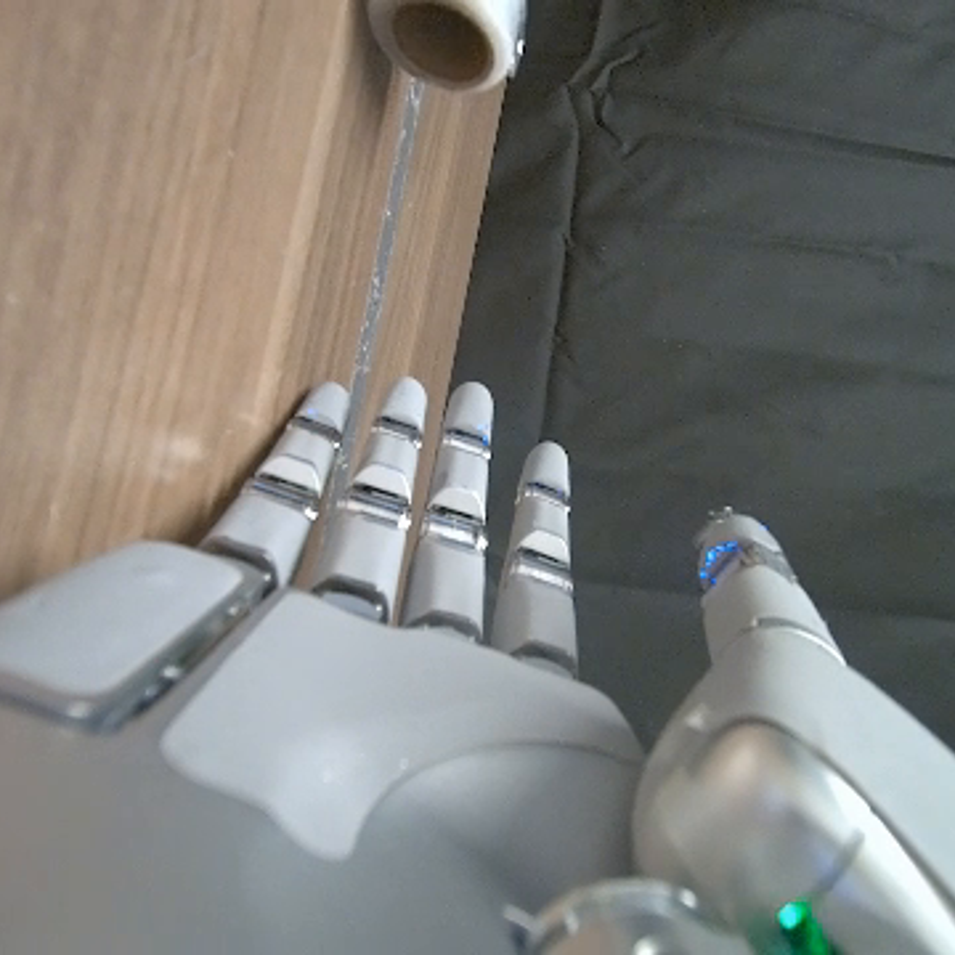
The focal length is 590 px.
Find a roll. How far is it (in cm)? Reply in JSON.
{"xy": [449, 41], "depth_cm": 18.5}
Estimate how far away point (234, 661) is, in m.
0.07
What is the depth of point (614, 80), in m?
0.51
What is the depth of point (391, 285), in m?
0.27
